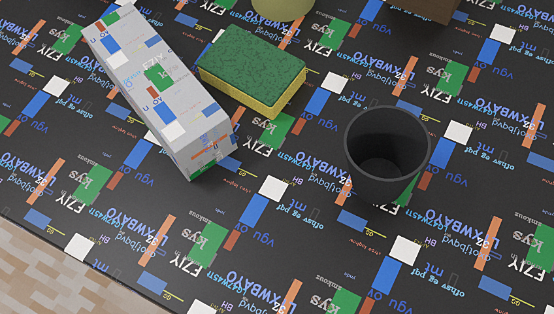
> Need depth of point (204,156) from the camera. Give it in cm. No need to be exact.
62 cm
> Depth of the box at (161,90) from the viewer? Give it in cm. No need to be exact.
62 cm
> What depth would a depth sensor at the camera report for the sponge at (252,70)? Give it in cm. No need to be exact.
67 cm
> distance camera the cup at (385,152)
Give it in cm. No need to be exact.
63 cm
> Looking at this photo, what's the depth of point (215,123)? Give it in cm. No need to be exact.
59 cm
> is point (382,170) closer than 40 cm to the camera
no
> I'd like the distance from the camera to point (413,148). Give it in cm. No need to be exact.
58 cm
